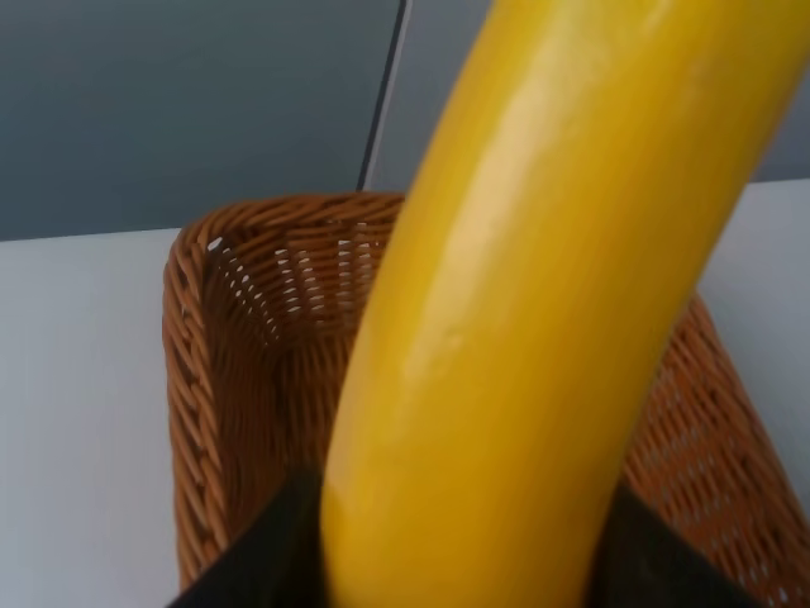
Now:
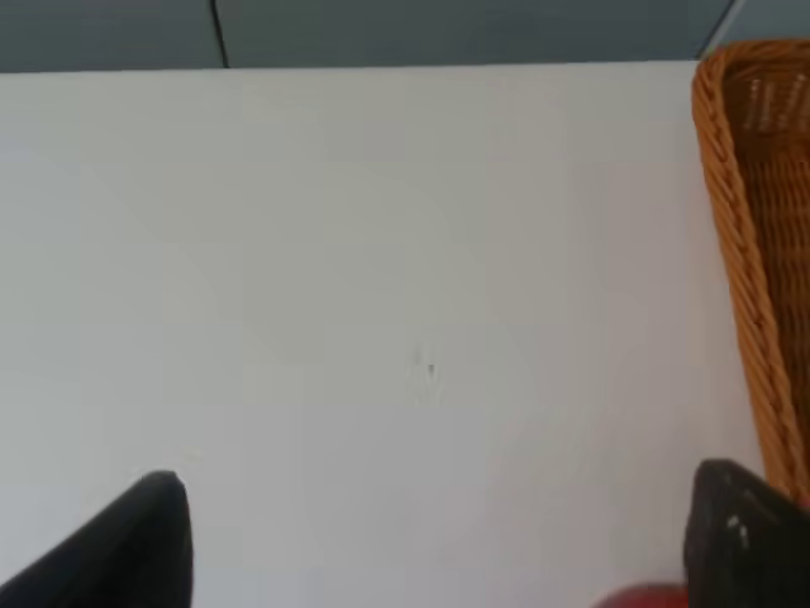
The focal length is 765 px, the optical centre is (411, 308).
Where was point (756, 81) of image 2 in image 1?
[280, 252]
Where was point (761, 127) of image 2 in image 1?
[314, 308]
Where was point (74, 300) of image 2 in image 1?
out of view
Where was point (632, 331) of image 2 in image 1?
out of view
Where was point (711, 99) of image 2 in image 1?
[185, 289]
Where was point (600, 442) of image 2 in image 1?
out of view
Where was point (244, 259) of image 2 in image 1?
out of view
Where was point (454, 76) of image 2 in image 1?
out of view
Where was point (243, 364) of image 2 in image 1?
out of view
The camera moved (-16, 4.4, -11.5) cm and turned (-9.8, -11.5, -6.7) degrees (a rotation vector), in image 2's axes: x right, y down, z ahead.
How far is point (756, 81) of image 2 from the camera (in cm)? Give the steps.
Match in image 1: (280, 252)
Lens distortion: small
With the camera's turn undone = (280, 252) rotated by (9.8, 11.5, 6.7) degrees = (449, 113)
Disparity in x = 449 - 756 = -307 px
Pixels from centre = 449 - 411 = 38 px
Depth = (focal length * move right - pixels from centre * move ahead) / disparity = (765 * (-16) - 38 * (-11.5)) / (-307) = (-12240 - (-437)) / (-307) = -11803 / (-307) = 38.4 cm
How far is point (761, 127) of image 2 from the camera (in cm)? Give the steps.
Match in image 1: (314, 308)
Lens distortion: small
With the camera's turn undone = (314, 308) rotated by (9.8, 11.5, 6.7) degrees = (476, 174)
Disparity in x = 476 - 761 = -285 px
Pixels from centre = 476 - 411 = 65 px
Depth = (focal length * move right - pixels from centre * move ahead) / disparity = (765 * (-16) - 65 * (-11.5)) / (-285) = (-12240 - (-747.5)) / (-285) = -11492.5 / (-285) = 40.3 cm
